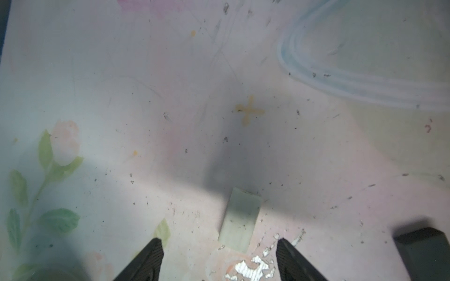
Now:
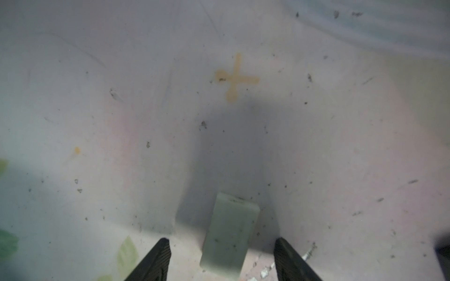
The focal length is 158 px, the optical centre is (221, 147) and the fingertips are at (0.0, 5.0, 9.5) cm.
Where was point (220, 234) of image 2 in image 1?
[234, 216]
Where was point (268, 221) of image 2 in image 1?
[269, 210]
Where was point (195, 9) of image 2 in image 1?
[224, 67]
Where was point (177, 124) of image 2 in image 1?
[208, 138]
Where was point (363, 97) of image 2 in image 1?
[334, 126]
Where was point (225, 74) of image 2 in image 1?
[242, 107]
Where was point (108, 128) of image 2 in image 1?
[159, 138]
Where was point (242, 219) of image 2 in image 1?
[250, 205]
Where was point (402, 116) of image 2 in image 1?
[361, 140]
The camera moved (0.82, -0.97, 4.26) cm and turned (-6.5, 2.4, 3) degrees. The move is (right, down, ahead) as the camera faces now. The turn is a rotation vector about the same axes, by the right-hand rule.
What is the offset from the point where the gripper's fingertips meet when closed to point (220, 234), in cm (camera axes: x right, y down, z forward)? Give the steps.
In image 1: (234, 216)
Lens distortion: small
Corrected for the turn = (234, 216) rotated by (6.5, -2.4, -3) degrees = (230, 195)
Disparity in y = 195 − 234 = -39 px
Pixels from centre = 195 − 147 = 48 px
Depth = (focal length × move down − pixels from centre × move ahead) / disparity = (158 × (-0.97) − 48 × 4.26) / (-39) = (-153.26 − 204.48) / (-39) = -357.74 / (-39) = 9.2 cm
Right of the camera ≈ 0.0 cm
Down from the camera ≈ 4.7 cm
Offset = (right, down, depth) − fingertips = (0.0, 4.7, 9.2) − (0.0, 5.0, 9.5) = (0.0, -0.3, -0.3) cm
Would closing now pinch that exact spot? yes
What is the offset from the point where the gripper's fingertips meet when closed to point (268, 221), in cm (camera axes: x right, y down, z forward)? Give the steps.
In image 1: (269, 210)
Lens distortion: small
Corrected for the turn = (269, 210) rotated by (6.5, -2.4, -3) degrees = (263, 187)
Disparity in y = 187 − 221 = -34 px
Pixels from centre = 187 − 147 = 40 px
Depth = (focal length × move down − pixels from centre × move ahead) / disparity = (158 × (-0.97) − 40 × 4.26) / (-34) = (-153.26 − 170.4) / (-34) = -323.66 / (-34) = 9.5 cm
Right of the camera ≈ 2.9 cm
Down from the camera ≈ 4.2 cm
Offset = (right, down, depth) − fingertips = (2.9, 4.2, 9.5) − (0.0, 5.0, 9.5) = (2.9, -0.8, 0.0) cm
Would closing now pinch that exact spot? maybe
